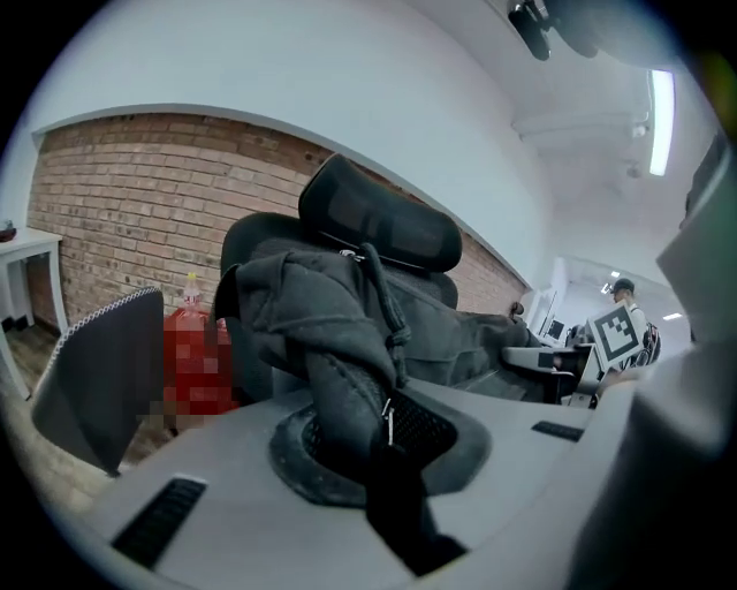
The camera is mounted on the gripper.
camera depth of the spot at pixel (282, 303)	0.09 metres
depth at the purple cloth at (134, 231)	can't see any purple cloth
pixel of the padded strap	(347, 405)
camera depth of the spot at pixel (522, 217)	1.25 metres
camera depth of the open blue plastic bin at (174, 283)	not in the image
